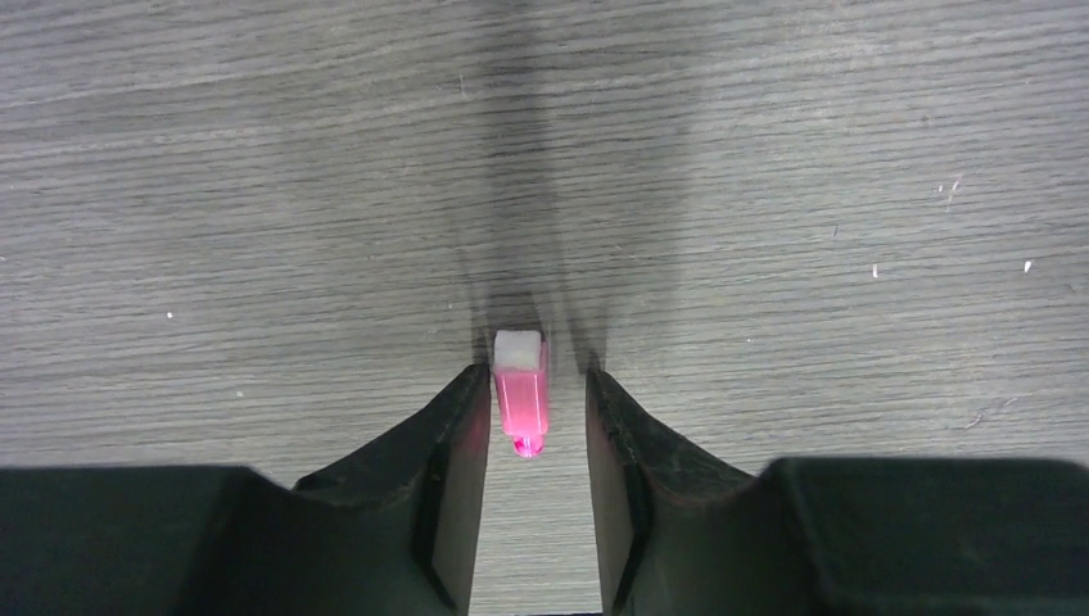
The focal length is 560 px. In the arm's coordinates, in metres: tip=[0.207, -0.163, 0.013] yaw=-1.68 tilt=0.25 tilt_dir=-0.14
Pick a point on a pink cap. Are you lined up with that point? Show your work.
Pink cap: at (519, 384)
Going straight down, the gripper lands at: (535, 377)
Offset right in the picture ≈ -0.004 m
Offset up in the picture ≈ 0.004 m
Picture right, in the arm's axes = (cos(yaw), sin(yaw)) = (cos(-1.68), sin(-1.68)) = (-0.109, -0.994)
Picture up, in the arm's axes = (-sin(yaw), cos(yaw)) = (0.994, -0.109)
Move = offset right × picture right + offset up × picture up = -0.004 × (-0.109, -0.994) + 0.004 × (0.994, -0.109) = (0.004, 0.004) m
Goal = tip + move = (0.207, -0.163) + (0.004, 0.004) = (0.211, -0.159) m
Distance to move = √(0.004² + 0.004²) = 0.006 m
Lined up (within 0.02 m)? 0.006 < 0.02, so yes
